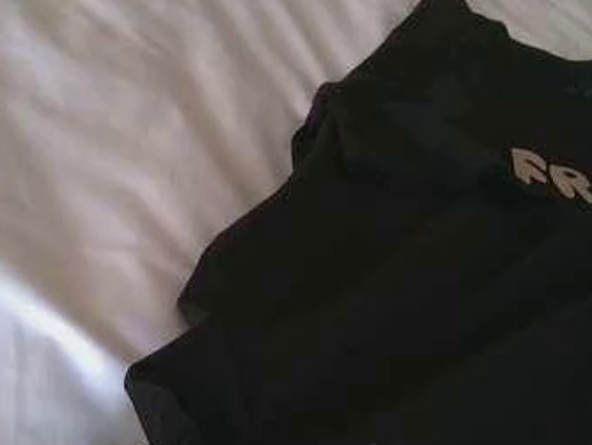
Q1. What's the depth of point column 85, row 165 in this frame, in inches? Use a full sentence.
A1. Point column 85, row 165 has a depth from the camera of 14.1 in.

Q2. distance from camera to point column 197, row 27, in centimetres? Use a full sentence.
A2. Point column 197, row 27 is at a depth of 53.3 cm.

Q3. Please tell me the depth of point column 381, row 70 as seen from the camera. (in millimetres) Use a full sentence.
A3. The depth of point column 381, row 70 is 552 mm.

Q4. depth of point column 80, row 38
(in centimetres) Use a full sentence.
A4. From where the picture was taken, point column 80, row 38 is about 45.9 cm away.

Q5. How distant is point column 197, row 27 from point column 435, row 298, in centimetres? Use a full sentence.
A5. Going straight from point column 435, row 298 to point column 197, row 27 covers 28.8 cm.

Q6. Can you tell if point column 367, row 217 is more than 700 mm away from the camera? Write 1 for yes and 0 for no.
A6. 0

